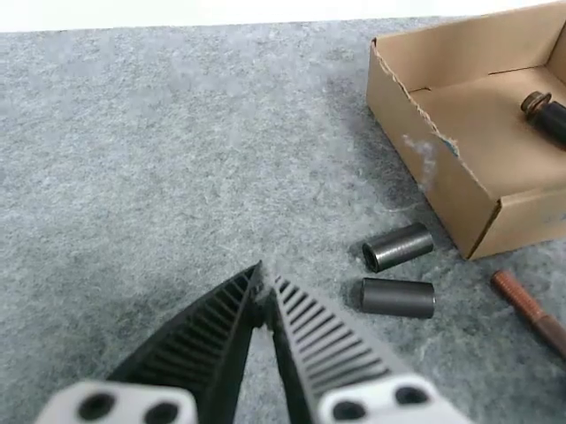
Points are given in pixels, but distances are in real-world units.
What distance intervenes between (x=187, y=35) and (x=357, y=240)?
275 millimetres

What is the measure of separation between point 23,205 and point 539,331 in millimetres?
309

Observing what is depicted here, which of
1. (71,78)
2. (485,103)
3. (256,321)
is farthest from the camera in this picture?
(71,78)

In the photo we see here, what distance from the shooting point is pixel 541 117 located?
268mm

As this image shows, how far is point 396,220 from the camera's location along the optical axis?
0.236m

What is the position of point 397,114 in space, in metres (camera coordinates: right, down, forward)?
(0.072, -0.062, 0.250)

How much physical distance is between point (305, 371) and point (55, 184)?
255 mm

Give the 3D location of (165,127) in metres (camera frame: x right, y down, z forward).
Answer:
(-0.089, -0.065, 0.303)

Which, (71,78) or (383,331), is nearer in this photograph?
(383,331)

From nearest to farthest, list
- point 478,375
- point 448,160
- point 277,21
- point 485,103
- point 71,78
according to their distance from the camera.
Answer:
point 478,375 < point 448,160 < point 485,103 < point 71,78 < point 277,21

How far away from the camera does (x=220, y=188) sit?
260 mm

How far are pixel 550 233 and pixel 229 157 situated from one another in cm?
19.7

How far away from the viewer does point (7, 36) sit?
1.346ft

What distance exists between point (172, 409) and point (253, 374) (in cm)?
12.3

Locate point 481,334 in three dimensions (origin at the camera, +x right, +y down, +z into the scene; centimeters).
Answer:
(9.5, 5.8, 19.2)

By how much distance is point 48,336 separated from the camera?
208mm

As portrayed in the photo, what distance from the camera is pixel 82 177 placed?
0.277 metres

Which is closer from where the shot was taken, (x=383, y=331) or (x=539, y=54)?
(x=383, y=331)

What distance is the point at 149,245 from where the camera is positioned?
237mm

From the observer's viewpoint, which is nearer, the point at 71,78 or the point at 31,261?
the point at 31,261

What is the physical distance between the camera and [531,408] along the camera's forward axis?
17.1 centimetres

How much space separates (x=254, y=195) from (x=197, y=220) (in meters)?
0.039

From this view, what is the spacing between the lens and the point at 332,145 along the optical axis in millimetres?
279
